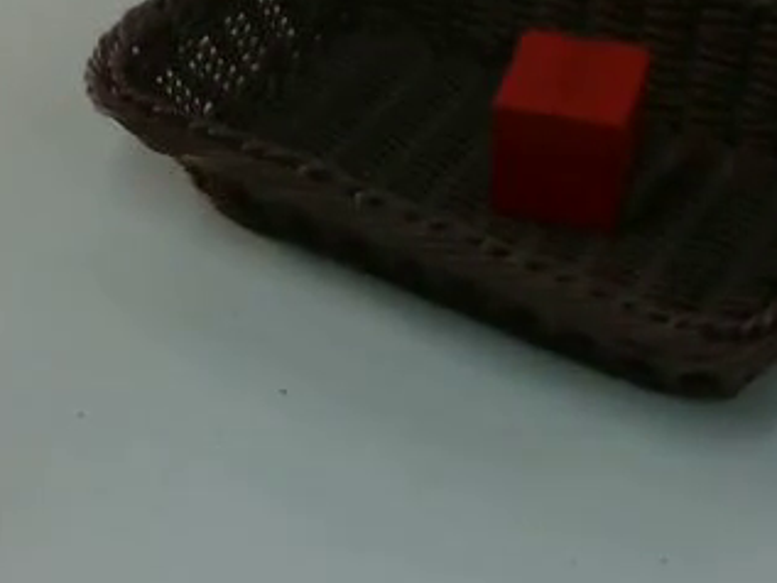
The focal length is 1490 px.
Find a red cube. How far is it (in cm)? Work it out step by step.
Pixel: (567, 128)
Edge pixels: (549, 224), (580, 35)
Span in pixels = √((580 - 549)² + (224 - 35)²) = 192 px
True span ≈ 7.0 cm
Distance from the camera = focal length × true span / span in pixels = 1490 × 7.0 / 192 = 54.3 cm
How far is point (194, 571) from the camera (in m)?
0.483
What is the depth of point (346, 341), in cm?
54.9
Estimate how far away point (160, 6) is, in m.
0.586
